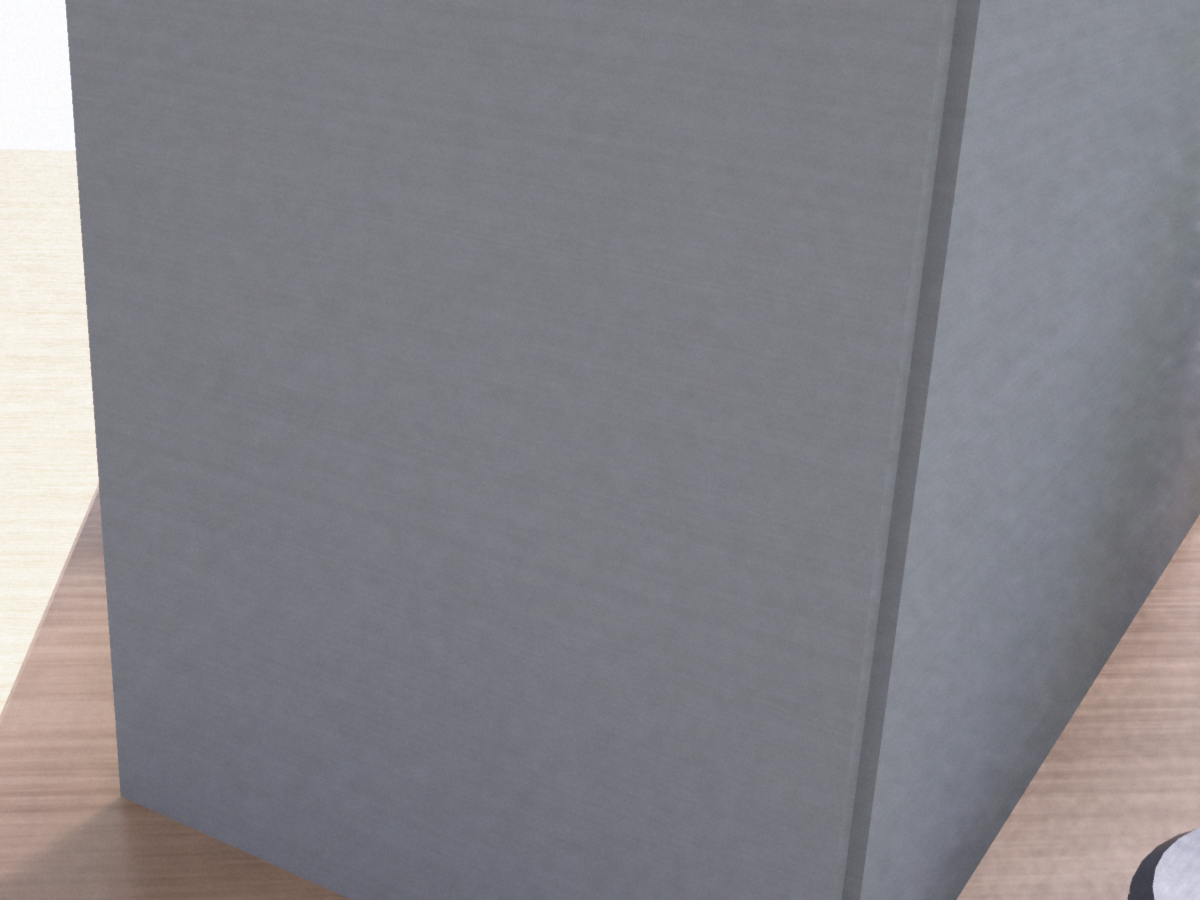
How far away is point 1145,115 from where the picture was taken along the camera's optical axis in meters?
0.357

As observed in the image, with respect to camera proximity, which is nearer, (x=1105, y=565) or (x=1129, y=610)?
(x=1105, y=565)

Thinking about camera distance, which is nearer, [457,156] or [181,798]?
[457,156]

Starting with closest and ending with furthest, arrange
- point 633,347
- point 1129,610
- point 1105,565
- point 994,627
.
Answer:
point 633,347 < point 994,627 < point 1105,565 < point 1129,610

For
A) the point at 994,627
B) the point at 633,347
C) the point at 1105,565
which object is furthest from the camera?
the point at 1105,565

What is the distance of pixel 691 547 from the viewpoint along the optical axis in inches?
11.40

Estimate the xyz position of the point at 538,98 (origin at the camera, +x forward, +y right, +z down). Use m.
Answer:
(0.278, -0.011, -0.060)

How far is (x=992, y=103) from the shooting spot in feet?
0.845

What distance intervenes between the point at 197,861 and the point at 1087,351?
0.766ft

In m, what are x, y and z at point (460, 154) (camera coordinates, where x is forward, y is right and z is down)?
(0.290, -0.025, -0.053)

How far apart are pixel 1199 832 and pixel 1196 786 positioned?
0.086m

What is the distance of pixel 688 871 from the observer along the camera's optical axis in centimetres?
31.2

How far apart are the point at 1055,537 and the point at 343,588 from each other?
0.541ft

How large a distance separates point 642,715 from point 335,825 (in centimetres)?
9.2

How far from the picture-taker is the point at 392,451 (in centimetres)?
31.9

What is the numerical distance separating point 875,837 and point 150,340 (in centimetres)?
18.0

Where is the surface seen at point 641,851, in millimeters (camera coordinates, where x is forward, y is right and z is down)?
(317, 8, 78)

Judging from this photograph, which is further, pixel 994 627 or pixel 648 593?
pixel 994 627

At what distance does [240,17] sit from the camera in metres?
0.306

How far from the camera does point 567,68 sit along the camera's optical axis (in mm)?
273

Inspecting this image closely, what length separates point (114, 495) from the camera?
36.5 centimetres

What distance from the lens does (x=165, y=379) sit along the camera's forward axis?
346 mm

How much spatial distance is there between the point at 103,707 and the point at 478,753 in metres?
0.150
